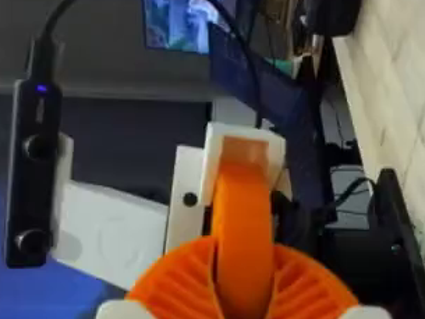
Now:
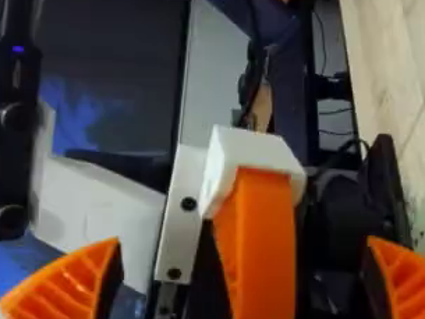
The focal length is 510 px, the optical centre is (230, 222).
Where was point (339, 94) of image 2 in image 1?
[351, 160]
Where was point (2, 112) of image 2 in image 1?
[26, 144]
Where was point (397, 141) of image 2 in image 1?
[399, 172]
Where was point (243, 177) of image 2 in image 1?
[227, 146]
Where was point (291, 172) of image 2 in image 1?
[269, 140]
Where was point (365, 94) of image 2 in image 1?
[368, 138]
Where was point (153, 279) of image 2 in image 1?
hidden
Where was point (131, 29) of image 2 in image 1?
[158, 132]
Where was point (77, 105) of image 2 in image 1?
hidden
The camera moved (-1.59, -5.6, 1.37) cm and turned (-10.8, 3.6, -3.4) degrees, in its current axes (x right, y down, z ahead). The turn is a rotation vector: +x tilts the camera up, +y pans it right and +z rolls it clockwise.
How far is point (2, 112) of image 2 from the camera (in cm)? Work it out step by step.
In image 1: (26, 144)
Lens distortion: small
Corrected for the turn = (26, 144) rotated by (10.8, -3.6, 3.4) degrees = (-16, 23)
Shift in y = 23 - 112 = -89 px
Pixels from centre = 23 - 222 = -199 px
Depth = (focal length * move down - pixels from centre * move ahead) / shift = (510 * (-5.6) - (-199) * 1.37) / (-89) = (-2856 - (-272.63)) / (-89) = -2583.37 / (-89) = 29.0 cm
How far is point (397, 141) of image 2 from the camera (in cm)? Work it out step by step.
In image 1: (399, 172)
Lens distortion: small
Corrected for the turn = (399, 172) rotated by (10.8, -3.6, 3.4) degrees = (375, 83)
Shift in y = 83 - 141 = -58 px
Pixels from centre = 83 - 222 = -139 px
Depth = (focal length * move down - pixels from centre * move ahead) / shift = (510 * (-5.6) - (-139) * 1.37) / (-58) = (-2856 - (-190.43)) / (-58) = -2665.57 / (-58) = 46.0 cm
